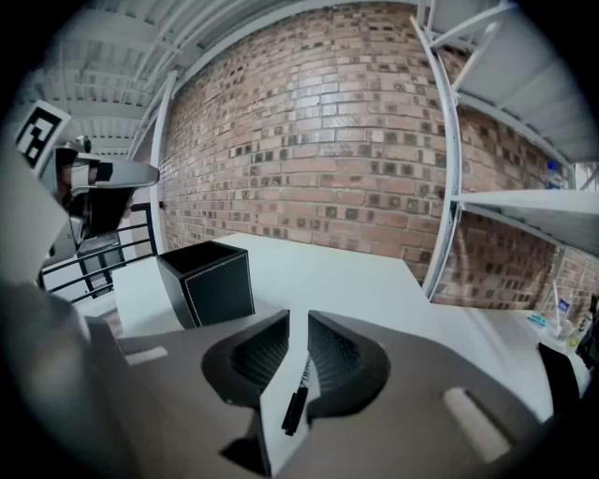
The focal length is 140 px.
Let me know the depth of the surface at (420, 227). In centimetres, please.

Depth: 42.3 centimetres.

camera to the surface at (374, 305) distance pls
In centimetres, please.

That's 25.0 centimetres.

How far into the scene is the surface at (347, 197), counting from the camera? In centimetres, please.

Looks like 50.9 centimetres.

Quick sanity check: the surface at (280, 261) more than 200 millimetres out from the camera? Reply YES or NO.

YES

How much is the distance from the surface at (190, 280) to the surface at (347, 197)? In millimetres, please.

Somewhere around 527 millimetres.

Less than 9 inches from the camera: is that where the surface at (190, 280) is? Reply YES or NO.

YES

